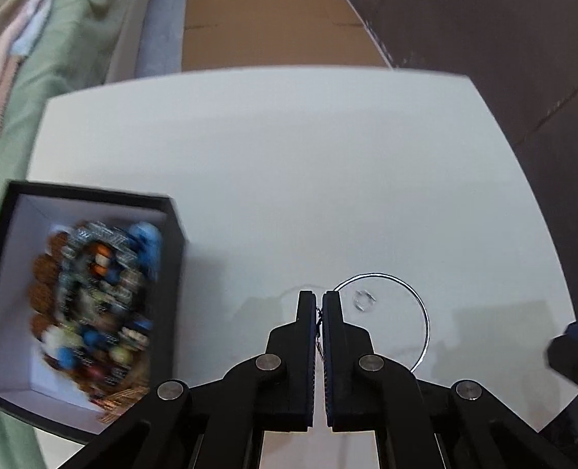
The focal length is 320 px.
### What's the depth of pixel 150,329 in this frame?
11.1 centimetres

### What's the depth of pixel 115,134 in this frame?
20.4 centimetres

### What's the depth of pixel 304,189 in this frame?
21.1 centimetres

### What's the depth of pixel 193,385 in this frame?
15.8 centimetres

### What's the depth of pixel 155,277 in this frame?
11.9 centimetres

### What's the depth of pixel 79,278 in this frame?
14.6 centimetres

